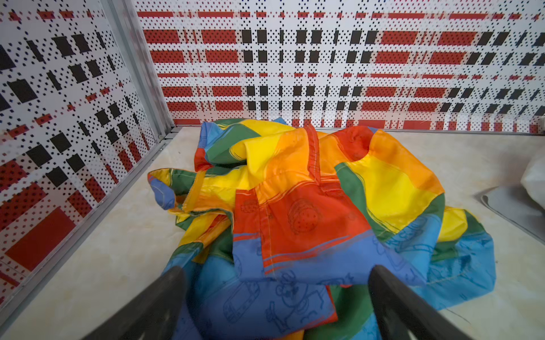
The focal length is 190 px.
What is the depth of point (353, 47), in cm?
39.7
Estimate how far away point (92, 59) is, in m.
0.32
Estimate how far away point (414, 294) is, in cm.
7.1
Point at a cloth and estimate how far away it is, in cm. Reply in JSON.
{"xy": [298, 207], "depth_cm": 16.0}
